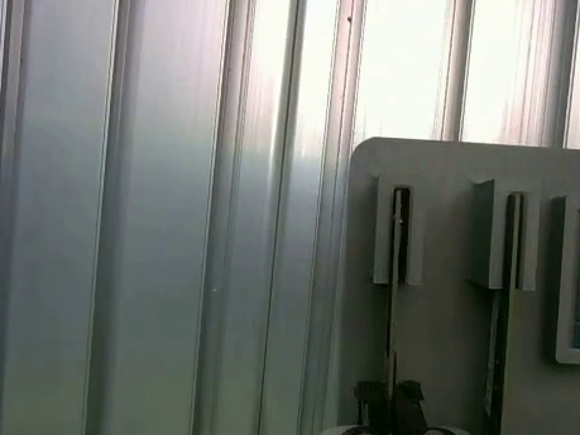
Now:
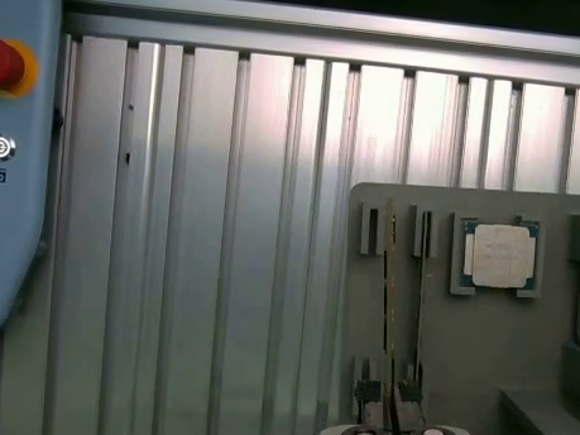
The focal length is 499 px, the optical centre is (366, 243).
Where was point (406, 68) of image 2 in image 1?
out of view
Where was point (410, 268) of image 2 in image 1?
[469, 312]
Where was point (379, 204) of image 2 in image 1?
[411, 178]
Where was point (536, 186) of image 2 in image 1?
out of view
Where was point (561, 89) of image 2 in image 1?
out of view
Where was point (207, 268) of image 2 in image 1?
[73, 307]
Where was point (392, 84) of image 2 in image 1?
out of view
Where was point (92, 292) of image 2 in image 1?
out of view
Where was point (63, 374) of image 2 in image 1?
out of view
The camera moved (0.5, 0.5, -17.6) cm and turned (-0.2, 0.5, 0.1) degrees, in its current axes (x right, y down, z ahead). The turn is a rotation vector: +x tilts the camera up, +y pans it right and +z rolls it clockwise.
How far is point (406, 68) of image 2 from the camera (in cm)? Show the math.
Match in image 1: out of view, so can't triangulate
Depth by eye ~ 36.1 cm
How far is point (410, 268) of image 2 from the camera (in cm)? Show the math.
Match in image 1: (469, 312)
Lens distortion: small
Corrected for the turn = (469, 312) rotated by (0.2, -0.5, -0.1) degrees = (465, 310)
Shift in x = 465 - 410 = 55 px
Pixels from centre = 465 - 366 = 99 px
Depth = (focal length * move right - pixels from centre * move ahead) / shift = (499 * 0.5 - 99 * (-17.6)) / 55 = (249.5 - (-1742.4)) / 55 = 1991.9 / 55 = 36.2 cm
